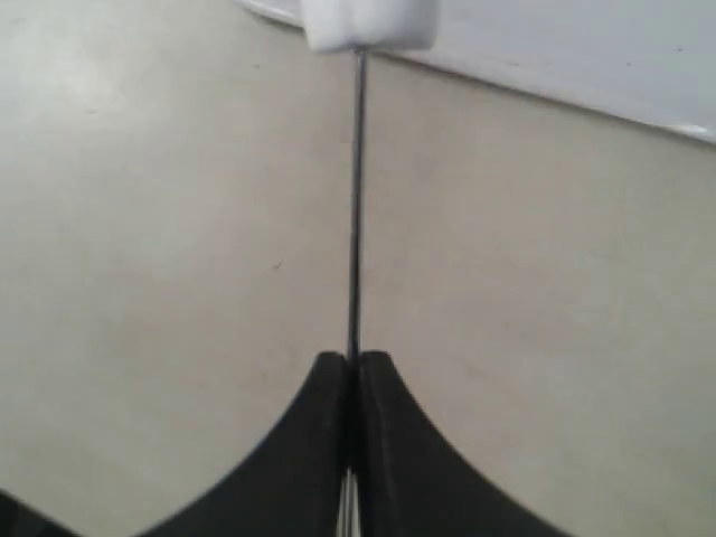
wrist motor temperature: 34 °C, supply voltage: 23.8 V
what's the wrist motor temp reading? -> The wrist motor temperature is 34 °C.
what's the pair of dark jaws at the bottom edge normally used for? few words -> Gripping and holding objects
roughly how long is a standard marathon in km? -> About 42.2 km
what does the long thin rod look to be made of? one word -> Metal
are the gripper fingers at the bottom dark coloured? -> Yes, they're black.
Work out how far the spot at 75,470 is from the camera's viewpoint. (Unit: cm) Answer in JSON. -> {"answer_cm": 27.4}
